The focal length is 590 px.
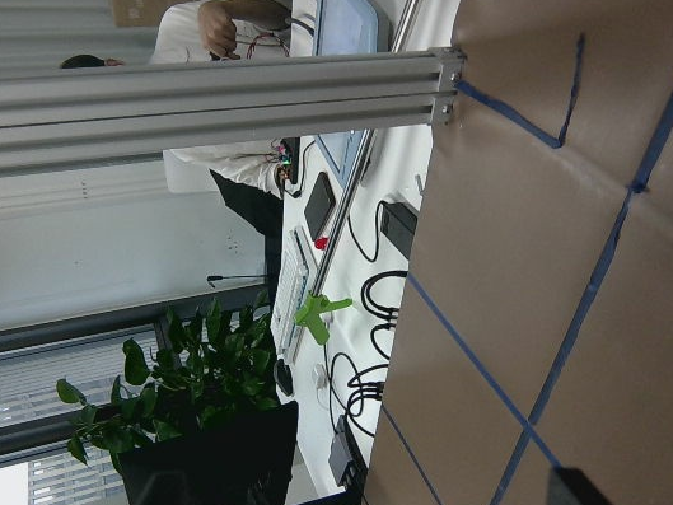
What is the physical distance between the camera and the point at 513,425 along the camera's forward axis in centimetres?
56.4

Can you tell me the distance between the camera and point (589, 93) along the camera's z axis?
418mm

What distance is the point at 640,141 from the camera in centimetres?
38.6

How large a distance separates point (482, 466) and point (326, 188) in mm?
620

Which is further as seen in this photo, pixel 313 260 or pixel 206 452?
pixel 313 260

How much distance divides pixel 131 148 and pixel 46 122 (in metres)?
0.063

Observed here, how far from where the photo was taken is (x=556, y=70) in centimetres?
44.4

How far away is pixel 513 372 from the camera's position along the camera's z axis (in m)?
0.551

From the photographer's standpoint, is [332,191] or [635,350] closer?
[635,350]

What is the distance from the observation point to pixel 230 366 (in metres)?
3.002

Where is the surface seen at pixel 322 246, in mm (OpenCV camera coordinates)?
(-27, -12, 1133)

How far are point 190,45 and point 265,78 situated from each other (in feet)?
3.525

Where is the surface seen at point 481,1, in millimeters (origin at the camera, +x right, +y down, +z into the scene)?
(122, -211, 508)

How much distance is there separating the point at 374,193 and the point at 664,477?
60.5 centimetres

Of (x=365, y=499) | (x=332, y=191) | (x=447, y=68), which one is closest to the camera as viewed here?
(x=447, y=68)

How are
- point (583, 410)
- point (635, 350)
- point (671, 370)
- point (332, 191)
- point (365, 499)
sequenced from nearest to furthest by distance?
1. point (671, 370)
2. point (635, 350)
3. point (583, 410)
4. point (365, 499)
5. point (332, 191)

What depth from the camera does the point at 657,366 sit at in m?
0.400

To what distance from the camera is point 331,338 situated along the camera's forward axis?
124.2cm

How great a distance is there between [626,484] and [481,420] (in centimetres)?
18.4

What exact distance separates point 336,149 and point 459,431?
506 millimetres

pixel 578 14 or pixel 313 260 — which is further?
pixel 313 260

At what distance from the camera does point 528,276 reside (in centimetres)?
50.8

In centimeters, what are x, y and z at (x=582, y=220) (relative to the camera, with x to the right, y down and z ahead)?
(18.1, -2.3, 44.3)
